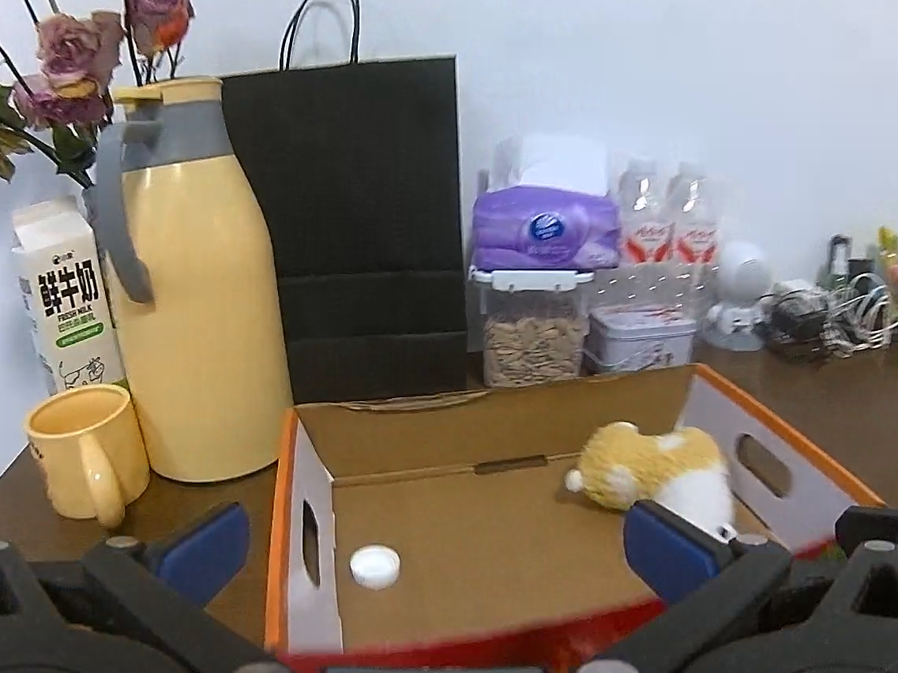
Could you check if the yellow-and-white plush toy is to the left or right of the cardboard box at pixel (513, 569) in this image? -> Right
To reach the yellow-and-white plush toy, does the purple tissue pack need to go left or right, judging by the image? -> Right
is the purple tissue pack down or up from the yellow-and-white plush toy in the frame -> Up
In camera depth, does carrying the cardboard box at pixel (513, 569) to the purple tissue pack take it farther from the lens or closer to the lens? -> Farther
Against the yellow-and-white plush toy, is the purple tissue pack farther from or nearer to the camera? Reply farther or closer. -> Farther
